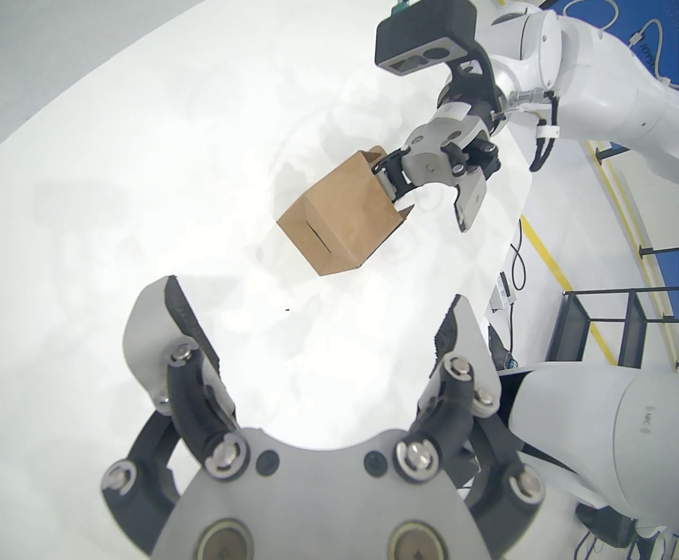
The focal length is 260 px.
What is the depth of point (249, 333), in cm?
26.0
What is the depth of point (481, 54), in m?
0.184
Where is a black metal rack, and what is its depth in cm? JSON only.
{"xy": [599, 318], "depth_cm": 180.1}
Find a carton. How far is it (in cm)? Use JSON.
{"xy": [339, 225], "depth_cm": 23.4}
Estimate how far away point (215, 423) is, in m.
0.068
